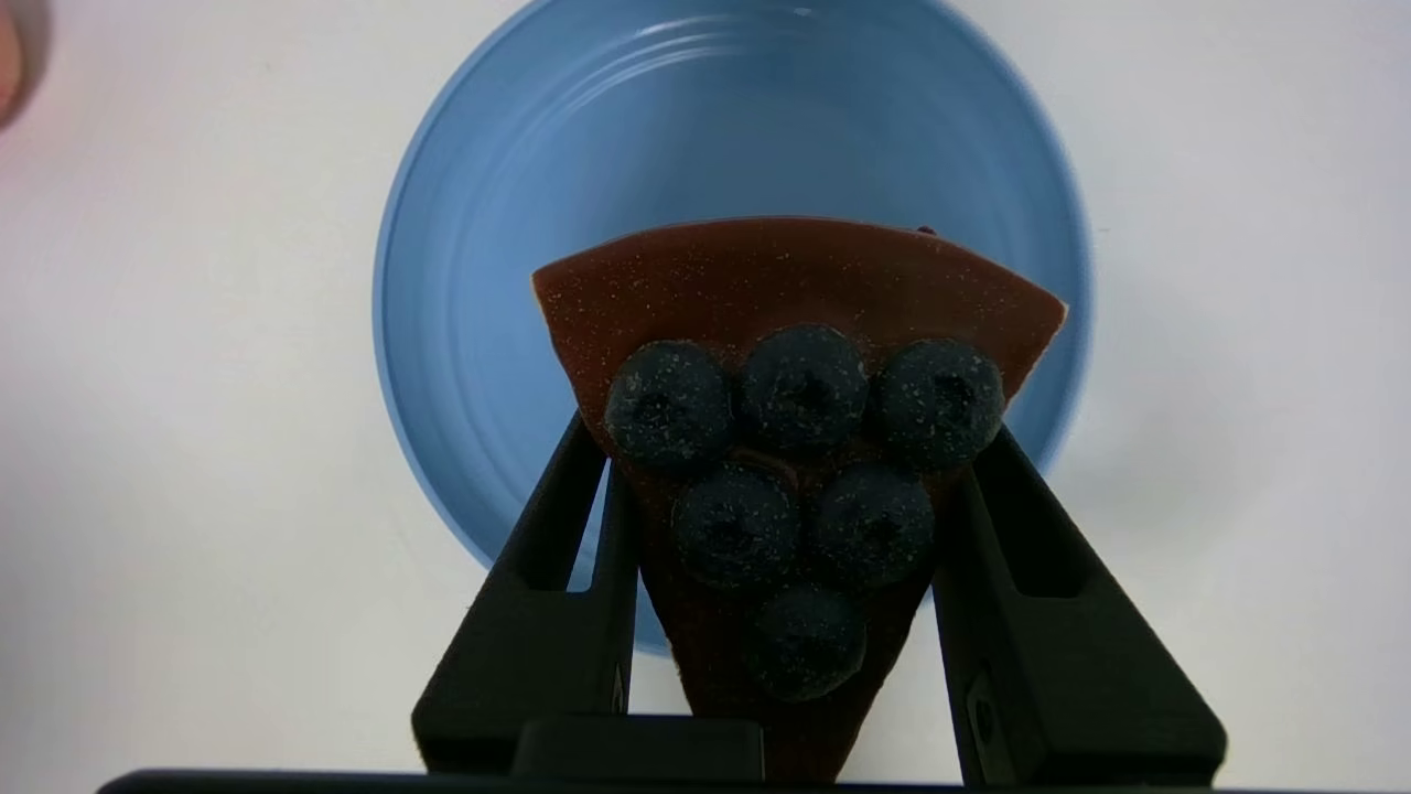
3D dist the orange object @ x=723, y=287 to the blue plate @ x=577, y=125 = 0.15 metres
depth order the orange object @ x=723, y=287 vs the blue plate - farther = The blue plate
